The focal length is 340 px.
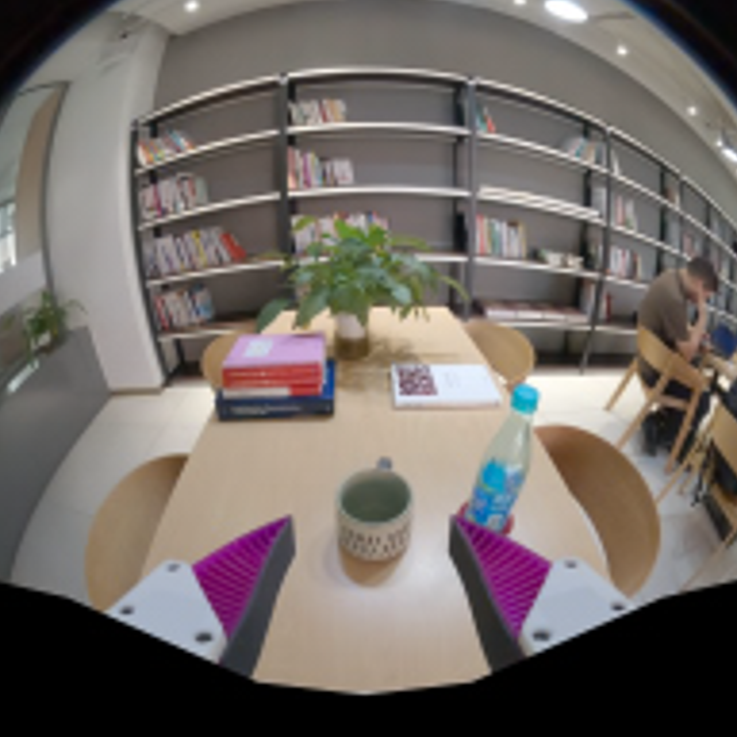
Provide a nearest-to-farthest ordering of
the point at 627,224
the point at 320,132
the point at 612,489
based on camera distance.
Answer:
the point at 612,489, the point at 320,132, the point at 627,224

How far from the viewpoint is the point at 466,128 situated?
165.3 cm

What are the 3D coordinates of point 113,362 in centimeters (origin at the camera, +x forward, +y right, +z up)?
(205.0, -198.8, 8.4)

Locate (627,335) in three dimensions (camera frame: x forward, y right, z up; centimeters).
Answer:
(254.0, 254.1, 37.2)

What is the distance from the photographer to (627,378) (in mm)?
1697

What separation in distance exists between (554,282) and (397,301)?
2.201 metres

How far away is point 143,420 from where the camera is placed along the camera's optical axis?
1.909 metres

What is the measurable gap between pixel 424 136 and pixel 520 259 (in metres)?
1.041

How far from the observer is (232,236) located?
1992 millimetres

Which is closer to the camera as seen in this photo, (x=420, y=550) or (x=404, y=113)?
(x=420, y=550)

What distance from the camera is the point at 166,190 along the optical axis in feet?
5.457

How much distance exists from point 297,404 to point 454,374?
377 millimetres

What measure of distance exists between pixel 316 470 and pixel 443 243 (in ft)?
6.560

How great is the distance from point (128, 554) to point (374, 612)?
0.493 metres

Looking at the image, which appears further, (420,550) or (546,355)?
(546,355)

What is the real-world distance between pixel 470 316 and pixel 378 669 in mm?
2231

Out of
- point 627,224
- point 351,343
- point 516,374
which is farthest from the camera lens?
point 627,224

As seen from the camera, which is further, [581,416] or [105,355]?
[105,355]

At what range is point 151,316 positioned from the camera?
2019 millimetres

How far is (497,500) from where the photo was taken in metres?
0.374

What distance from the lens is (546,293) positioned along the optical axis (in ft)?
7.730

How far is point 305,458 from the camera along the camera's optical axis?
0.572 metres

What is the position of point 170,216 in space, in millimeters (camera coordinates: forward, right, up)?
(1693, -1244, 988)
